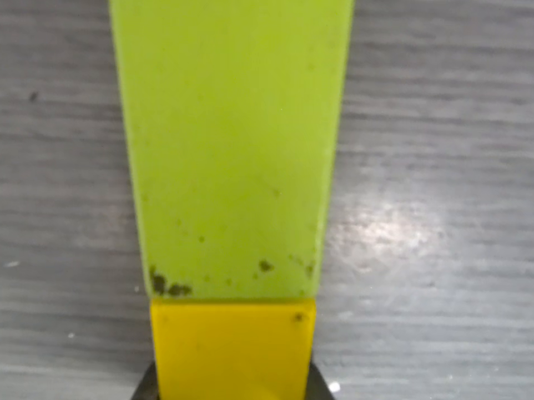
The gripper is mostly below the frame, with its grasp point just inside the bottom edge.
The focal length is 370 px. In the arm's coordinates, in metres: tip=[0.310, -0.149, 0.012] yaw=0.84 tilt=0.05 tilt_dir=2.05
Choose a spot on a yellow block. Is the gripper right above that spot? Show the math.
Yellow block: at (231, 348)
Where the gripper would land: (224, 388)
Offset right in the image ≈ 0.002 m
Offset up in the image ≈ 0.028 m
Image right, in the arm's axes = (cos(yaw), sin(yaw)) = (cos(0.84), sin(0.84)) = (0.667, 0.745)
Image up, in the arm's axes = (-sin(yaw), cos(yaw)) = (-0.745, 0.667)
Move = offset right × image right + offset up × image up = 0.002 × (0.667, 0.745) + 0.028 × (-0.745, 0.667) = (-0.020, 0.020) m
Goal = tip + move = (0.310, -0.149) + (-0.020, 0.020) = (0.290, -0.129) m
Distance to move = √((-0.020)² + 0.020²) = 0.028 m
Lined up (within 0.02 m)? 0.028 ≥ 0.02, so no
